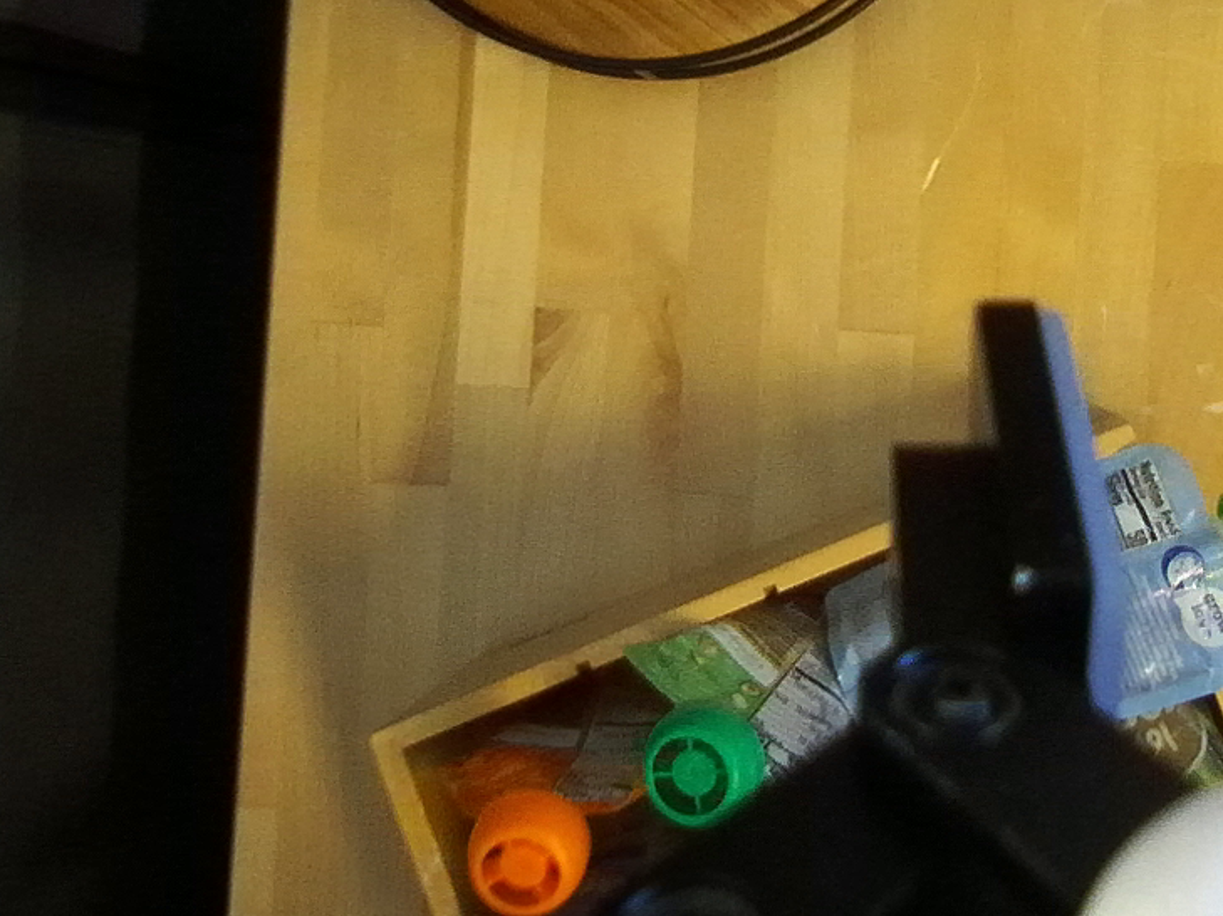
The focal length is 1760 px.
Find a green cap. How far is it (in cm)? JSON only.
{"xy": [705, 752], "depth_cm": 49.1}
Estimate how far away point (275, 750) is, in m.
0.656
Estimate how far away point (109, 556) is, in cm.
84.4
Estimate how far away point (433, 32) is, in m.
0.660
